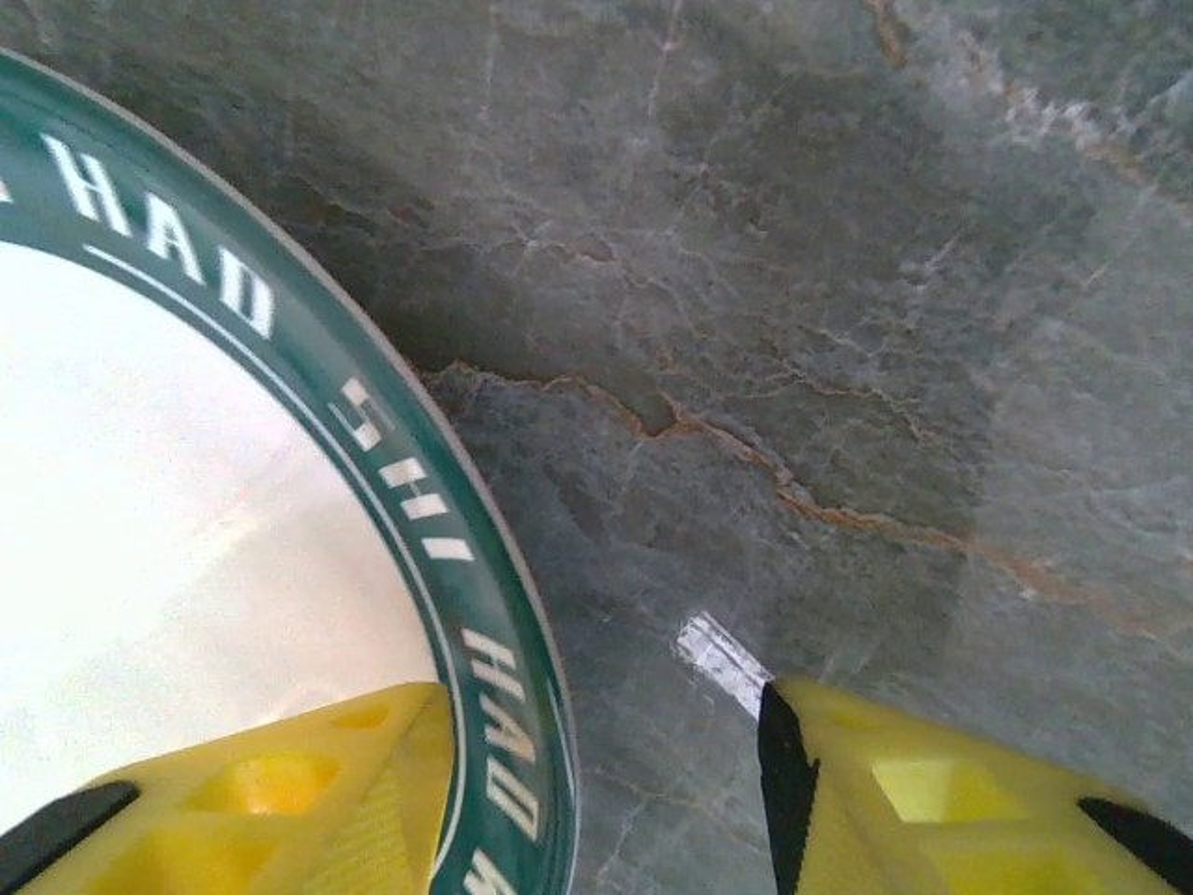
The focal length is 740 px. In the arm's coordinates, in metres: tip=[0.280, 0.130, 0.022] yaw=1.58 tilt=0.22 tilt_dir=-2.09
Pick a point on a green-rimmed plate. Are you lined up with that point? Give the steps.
Green-rimmed plate: pixel (187, 523)
Spot straight below the gripper: (614, 661)
Offset right in the image ~ -0.064 m
Offset up in the image ~ 0.019 m
Image right, in the arm's axes = (cos(yaw), sin(yaw)) = (cos(1.58), sin(1.58)) = (-0.009, 1.000)
Image up, in the arm's axes = (-sin(yaw), cos(yaw)) = (-1.000, -0.009)
Move = offset right * image right + offset up * image up = -0.064 * (-0.009, 1.000) + 0.019 * (-1.000, -0.009) = (-0.018, -0.064) m
Goal = tip + move = (0.280, 0.130) + (-0.018, -0.064) = (0.262, 0.066) m
Distance to move = sqrt((-0.018)**2 + (-0.064)**2) = 0.066 m
Lined up (within 0.02 m)? 0.066 >= 0.02, so no
